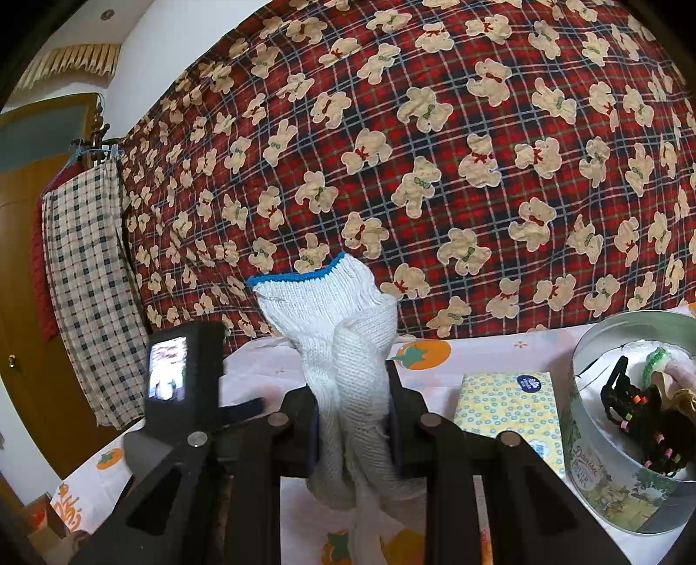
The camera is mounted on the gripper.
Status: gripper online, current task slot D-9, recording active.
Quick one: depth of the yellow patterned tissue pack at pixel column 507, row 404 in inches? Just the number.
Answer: 7.0
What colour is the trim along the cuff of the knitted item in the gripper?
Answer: The trim along the cuff is blue.
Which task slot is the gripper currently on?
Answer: The gripper is currently on task slot D-9.
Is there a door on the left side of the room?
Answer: Yes, there is a wooden door on the left.
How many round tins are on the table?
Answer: Just one
